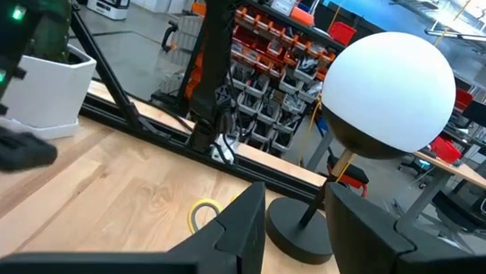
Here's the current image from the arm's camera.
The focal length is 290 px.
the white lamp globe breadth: 18.6 cm
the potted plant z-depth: 44.9 cm
